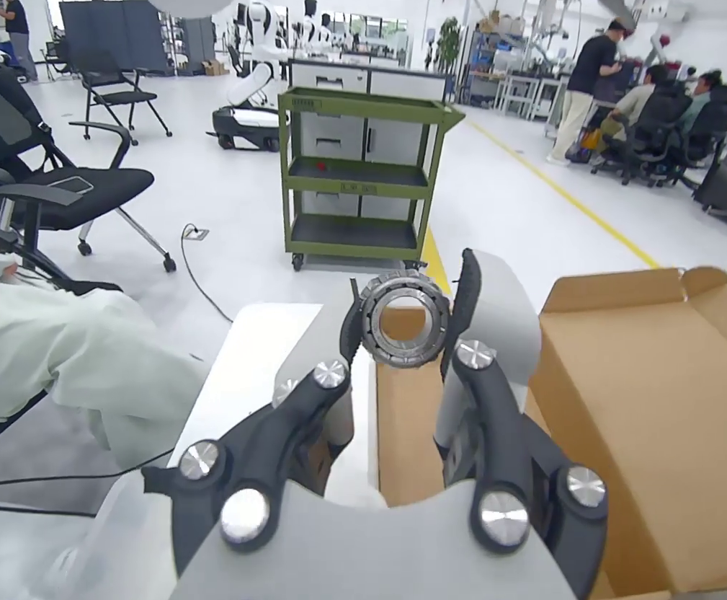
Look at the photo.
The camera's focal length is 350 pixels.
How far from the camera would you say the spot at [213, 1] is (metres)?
0.331 m
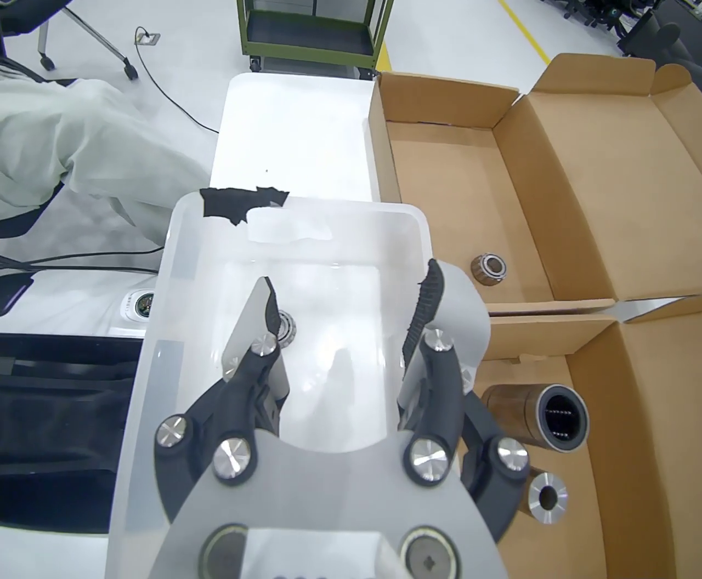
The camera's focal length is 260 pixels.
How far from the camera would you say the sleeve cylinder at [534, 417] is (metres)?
0.190 m
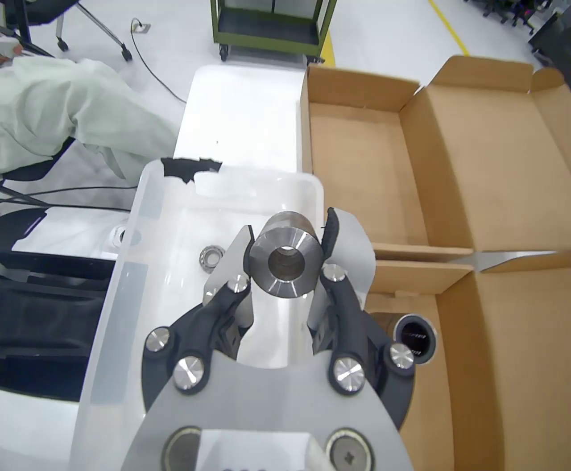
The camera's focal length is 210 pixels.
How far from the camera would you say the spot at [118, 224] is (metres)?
0.523 m
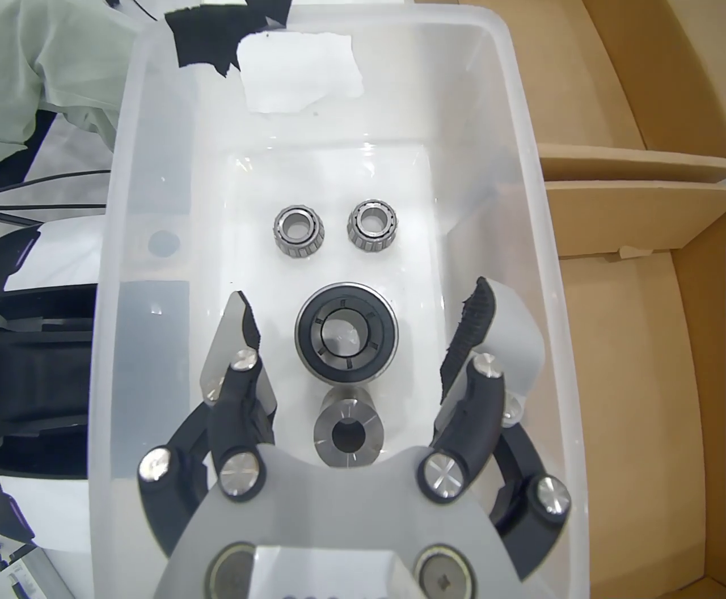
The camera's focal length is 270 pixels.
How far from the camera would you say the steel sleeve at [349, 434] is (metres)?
0.144 m
